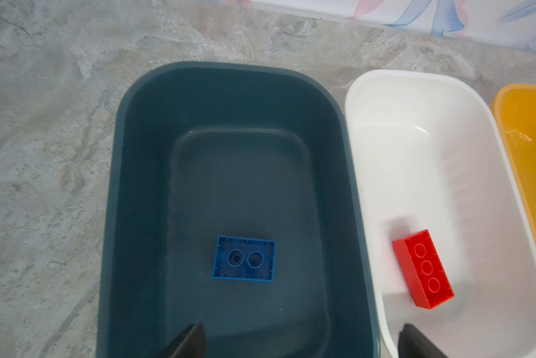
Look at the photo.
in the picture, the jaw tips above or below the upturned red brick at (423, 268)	below
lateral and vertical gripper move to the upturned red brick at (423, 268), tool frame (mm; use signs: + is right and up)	(124, -68)
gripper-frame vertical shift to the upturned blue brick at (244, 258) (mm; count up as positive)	-36
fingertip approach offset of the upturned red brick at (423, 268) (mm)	115
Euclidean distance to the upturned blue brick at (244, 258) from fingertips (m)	0.109
